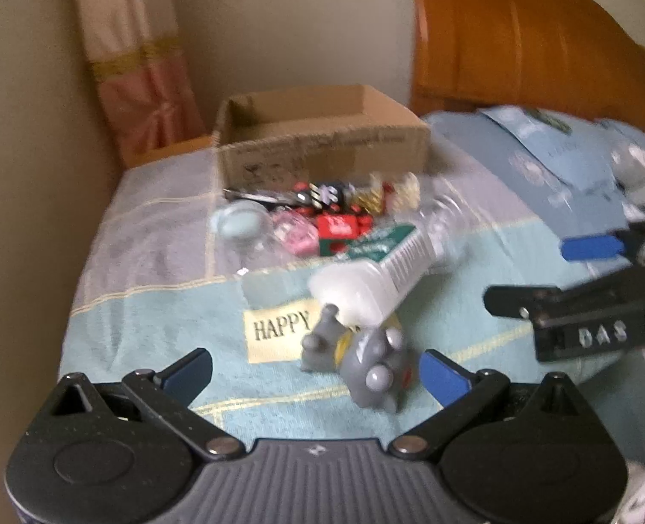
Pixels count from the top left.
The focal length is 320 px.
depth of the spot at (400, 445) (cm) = 5.7
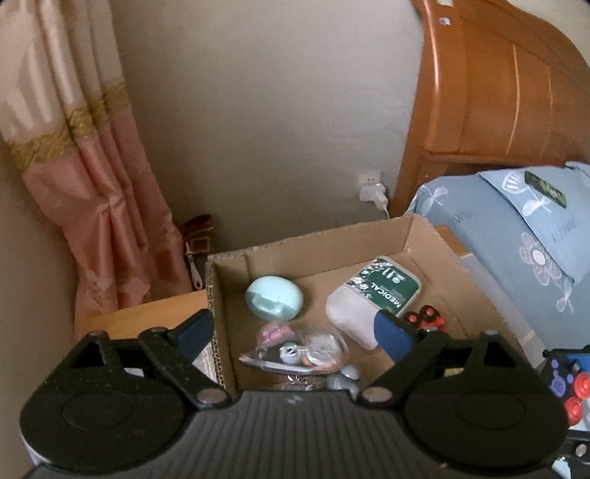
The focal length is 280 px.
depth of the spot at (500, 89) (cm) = 56.7
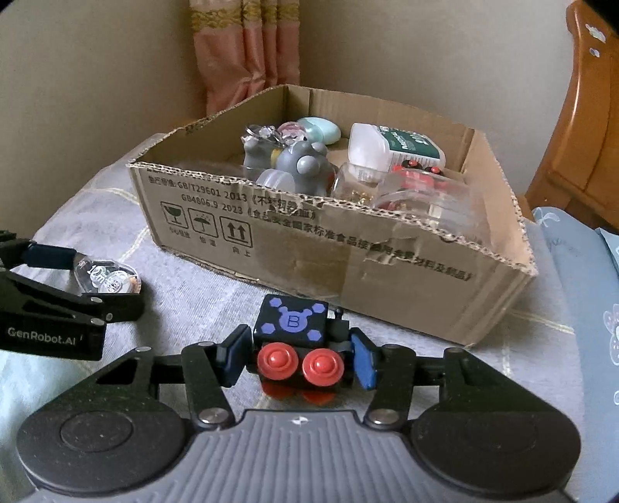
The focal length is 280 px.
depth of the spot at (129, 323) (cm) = 16.8
